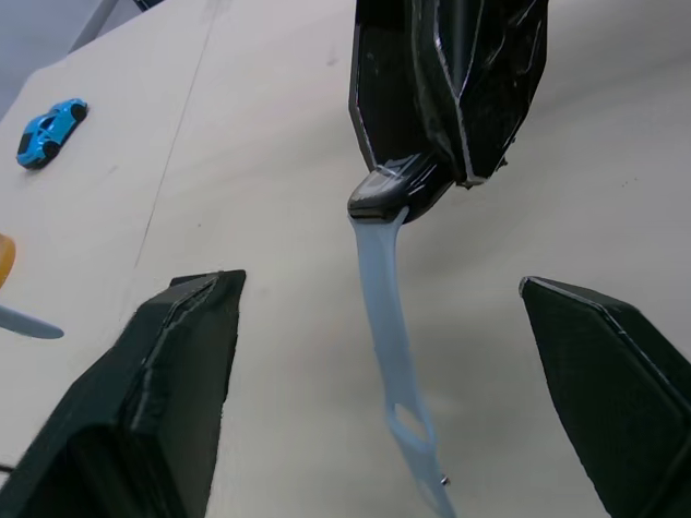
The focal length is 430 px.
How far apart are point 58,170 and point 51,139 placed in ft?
0.144

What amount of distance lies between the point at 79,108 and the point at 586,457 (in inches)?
22.83

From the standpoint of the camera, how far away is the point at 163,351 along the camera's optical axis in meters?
0.061

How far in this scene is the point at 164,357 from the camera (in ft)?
0.199

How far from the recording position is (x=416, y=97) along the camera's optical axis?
0.093 meters

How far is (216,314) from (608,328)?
6.8 centimetres

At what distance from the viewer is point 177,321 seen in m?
0.067

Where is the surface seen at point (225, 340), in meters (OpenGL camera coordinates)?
(-0.024, -0.017, -0.087)

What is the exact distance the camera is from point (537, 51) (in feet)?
0.306

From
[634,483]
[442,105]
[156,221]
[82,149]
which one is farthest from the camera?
[82,149]

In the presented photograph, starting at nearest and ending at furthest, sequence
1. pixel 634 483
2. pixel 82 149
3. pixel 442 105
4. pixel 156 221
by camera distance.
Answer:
1. pixel 634 483
2. pixel 442 105
3. pixel 156 221
4. pixel 82 149

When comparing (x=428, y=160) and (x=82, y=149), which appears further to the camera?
(x=82, y=149)

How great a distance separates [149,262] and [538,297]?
0.860ft

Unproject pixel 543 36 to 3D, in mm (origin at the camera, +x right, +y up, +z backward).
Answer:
(44, 49, -95)

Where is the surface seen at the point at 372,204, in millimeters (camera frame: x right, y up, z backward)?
(6, 12, -98)

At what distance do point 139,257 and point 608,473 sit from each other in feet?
0.966

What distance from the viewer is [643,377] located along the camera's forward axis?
0.208 ft

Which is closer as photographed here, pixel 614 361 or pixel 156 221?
pixel 614 361

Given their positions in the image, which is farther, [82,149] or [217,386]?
[82,149]

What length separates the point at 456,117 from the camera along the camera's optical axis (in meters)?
0.084

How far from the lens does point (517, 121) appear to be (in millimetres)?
93

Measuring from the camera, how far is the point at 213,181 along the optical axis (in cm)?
31.0

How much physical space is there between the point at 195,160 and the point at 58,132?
248mm
